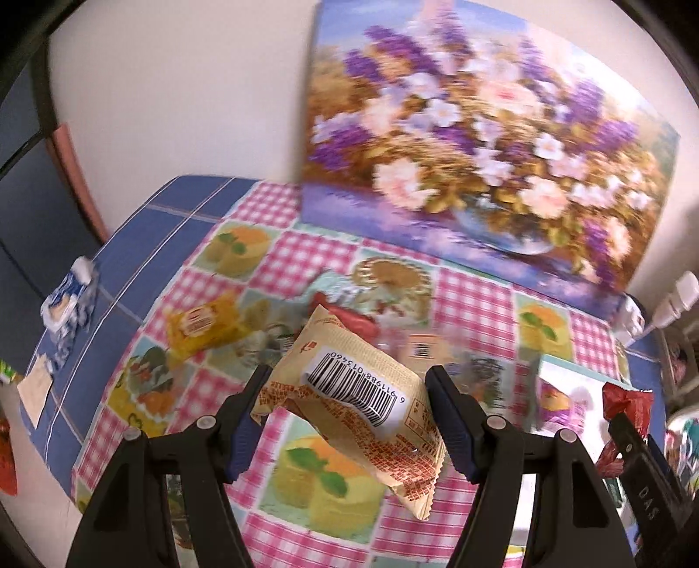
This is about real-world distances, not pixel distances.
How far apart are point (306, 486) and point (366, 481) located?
58 millimetres

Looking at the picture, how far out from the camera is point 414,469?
3.54 inches

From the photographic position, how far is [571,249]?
0.951 feet

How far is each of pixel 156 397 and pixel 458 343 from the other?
0.373m

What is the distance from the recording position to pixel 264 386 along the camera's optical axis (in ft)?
0.292

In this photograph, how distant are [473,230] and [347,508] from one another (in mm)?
370

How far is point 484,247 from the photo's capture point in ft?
1.133

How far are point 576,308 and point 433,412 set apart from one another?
1.407 ft

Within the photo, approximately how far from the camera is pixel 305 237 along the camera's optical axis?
39.9cm

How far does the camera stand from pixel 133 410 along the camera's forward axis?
0.755ft

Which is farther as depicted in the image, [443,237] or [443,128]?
[443,237]

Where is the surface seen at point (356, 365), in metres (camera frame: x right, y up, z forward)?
(0.003, -0.024, 0.095)

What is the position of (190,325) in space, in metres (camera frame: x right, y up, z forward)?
(-0.172, -0.028, 0.254)

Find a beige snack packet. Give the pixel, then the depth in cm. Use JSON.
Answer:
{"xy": [358, 397], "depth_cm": 8.8}

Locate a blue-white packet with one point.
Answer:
(70, 301)

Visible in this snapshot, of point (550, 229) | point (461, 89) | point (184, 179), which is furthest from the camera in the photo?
point (184, 179)

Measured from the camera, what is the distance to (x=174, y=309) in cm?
31.8

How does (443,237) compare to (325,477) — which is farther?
(443,237)

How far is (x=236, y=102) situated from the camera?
38.9 centimetres

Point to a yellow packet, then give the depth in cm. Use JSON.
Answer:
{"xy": [200, 326], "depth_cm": 25.7}

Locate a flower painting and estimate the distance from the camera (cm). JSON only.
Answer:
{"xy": [480, 144], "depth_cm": 26.6}
